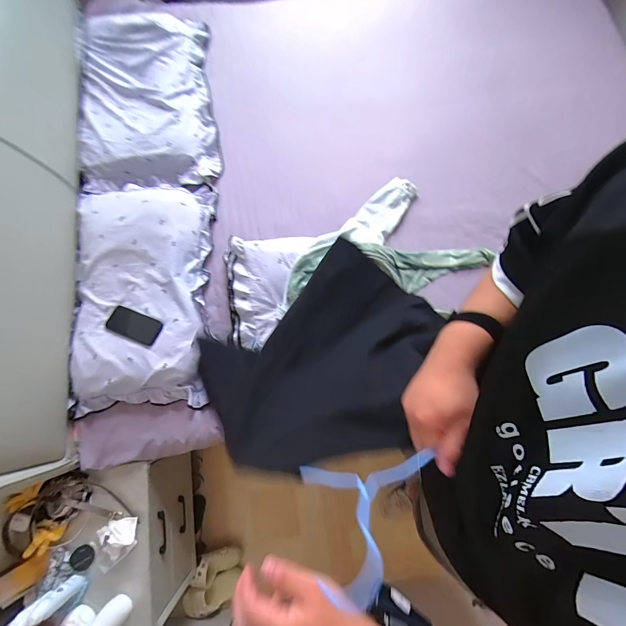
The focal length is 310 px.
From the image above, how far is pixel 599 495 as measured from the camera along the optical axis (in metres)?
0.184

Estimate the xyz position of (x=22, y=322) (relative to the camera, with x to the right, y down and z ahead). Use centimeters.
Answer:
(-81.4, 2.8, 86.1)

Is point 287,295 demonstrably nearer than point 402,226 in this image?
Yes

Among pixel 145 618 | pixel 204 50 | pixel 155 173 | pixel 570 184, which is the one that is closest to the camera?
pixel 145 618

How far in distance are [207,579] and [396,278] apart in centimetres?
134.0

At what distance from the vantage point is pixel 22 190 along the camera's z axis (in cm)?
87.7

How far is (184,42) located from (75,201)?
2.771ft

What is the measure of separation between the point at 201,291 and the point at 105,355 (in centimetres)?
33.5

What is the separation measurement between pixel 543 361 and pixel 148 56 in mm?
1640

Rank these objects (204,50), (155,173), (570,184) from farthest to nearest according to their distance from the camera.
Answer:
(570,184)
(204,50)
(155,173)

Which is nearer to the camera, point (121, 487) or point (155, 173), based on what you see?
point (121, 487)

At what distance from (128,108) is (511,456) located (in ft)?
5.145

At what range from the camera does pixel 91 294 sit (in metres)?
0.972

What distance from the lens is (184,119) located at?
1.155m

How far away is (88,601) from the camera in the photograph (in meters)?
0.872

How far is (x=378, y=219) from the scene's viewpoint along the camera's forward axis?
111.3 cm

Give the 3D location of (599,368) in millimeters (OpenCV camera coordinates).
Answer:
(207, 40, 221)

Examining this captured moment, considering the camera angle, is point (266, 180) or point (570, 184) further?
point (570, 184)

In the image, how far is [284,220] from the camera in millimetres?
1396

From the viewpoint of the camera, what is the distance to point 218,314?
1.050 metres

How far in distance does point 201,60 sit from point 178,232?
0.860m

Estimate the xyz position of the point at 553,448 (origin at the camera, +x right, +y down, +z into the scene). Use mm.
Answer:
(199, 112, 253)

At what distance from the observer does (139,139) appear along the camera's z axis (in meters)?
1.114
